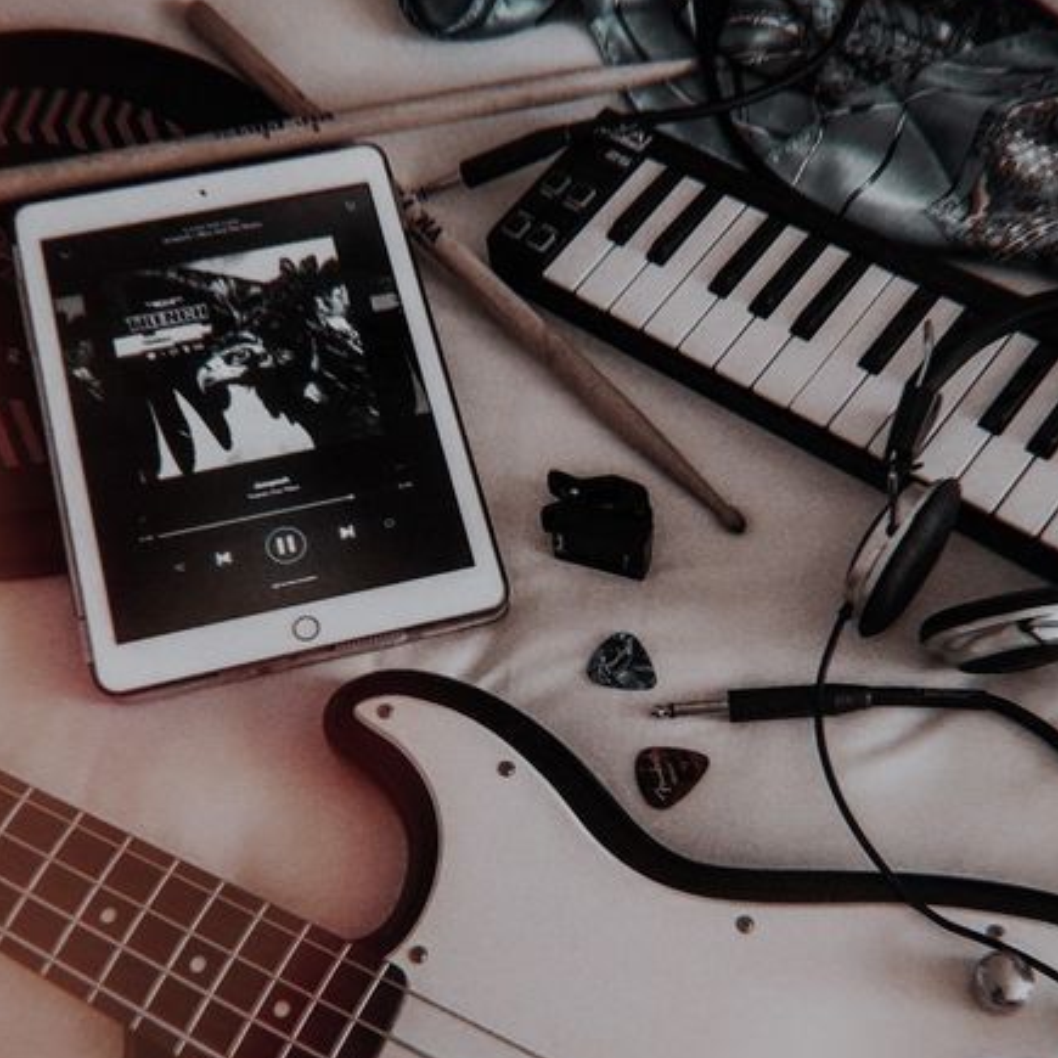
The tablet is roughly 17.7 centimetres across.
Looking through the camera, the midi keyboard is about 87.4 centimetres away.
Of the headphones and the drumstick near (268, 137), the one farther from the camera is the drumstick.
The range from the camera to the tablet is 85.8 centimetres.
